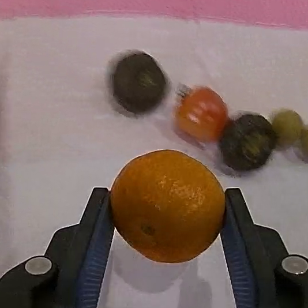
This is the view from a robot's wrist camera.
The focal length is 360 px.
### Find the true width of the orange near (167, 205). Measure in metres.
Approximately 0.037 m.

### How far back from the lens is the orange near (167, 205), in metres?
Approximately 0.103 m.

